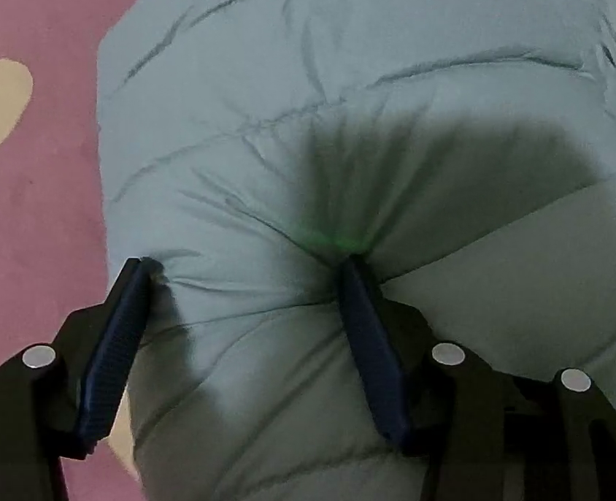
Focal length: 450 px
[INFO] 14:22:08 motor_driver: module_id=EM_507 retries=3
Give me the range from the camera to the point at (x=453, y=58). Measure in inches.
4.4 in
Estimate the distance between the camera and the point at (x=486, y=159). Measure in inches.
4.5 in
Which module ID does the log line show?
EM_507
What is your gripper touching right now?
It is touching a puffy, quilted grey-blue fabric item.
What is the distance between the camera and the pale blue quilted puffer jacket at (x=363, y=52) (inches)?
4.5 in
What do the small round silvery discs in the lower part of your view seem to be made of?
Metal
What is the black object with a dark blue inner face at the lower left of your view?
It is one of the gripper's fingers.
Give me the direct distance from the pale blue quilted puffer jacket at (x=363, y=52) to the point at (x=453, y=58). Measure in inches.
1.0 in
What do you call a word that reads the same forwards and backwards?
A palindrome
